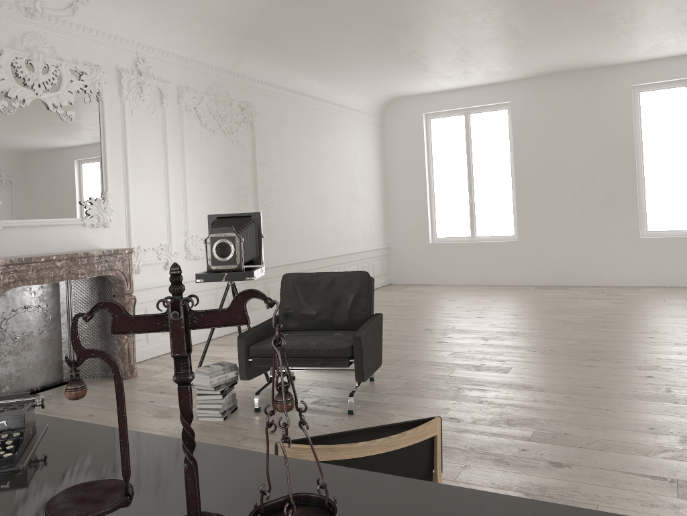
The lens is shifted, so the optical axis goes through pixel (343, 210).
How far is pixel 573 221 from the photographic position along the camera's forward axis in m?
10.7

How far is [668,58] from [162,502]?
10.9m

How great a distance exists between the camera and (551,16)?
7446mm

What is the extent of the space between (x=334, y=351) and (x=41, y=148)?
132 inches

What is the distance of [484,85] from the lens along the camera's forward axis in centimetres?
1138

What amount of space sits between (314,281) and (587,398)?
7.67 ft

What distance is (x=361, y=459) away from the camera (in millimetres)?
1879

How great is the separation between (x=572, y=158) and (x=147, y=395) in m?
8.43

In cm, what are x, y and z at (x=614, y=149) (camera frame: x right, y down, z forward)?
(473, -106, 1033)

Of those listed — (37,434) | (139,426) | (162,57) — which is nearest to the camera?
(37,434)

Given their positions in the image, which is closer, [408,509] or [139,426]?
[408,509]

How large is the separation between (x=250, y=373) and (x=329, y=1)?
4125mm

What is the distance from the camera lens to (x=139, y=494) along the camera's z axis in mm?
1222

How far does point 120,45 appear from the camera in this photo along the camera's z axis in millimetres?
6309

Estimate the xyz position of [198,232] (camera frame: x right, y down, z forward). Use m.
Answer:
(-1.77, 0.26, 7.27)

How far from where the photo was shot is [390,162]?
12.3m

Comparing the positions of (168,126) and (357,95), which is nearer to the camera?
(168,126)

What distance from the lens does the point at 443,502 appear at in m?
1.13

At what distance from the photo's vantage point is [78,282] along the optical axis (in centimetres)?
574

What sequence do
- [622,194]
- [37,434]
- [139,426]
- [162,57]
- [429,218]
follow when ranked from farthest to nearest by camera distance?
[429,218]
[622,194]
[162,57]
[139,426]
[37,434]

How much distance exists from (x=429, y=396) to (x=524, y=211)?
7.10 metres

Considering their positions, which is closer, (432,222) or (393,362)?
(393,362)

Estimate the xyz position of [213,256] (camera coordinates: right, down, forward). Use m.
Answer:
(-1.12, 0.40, 5.11)
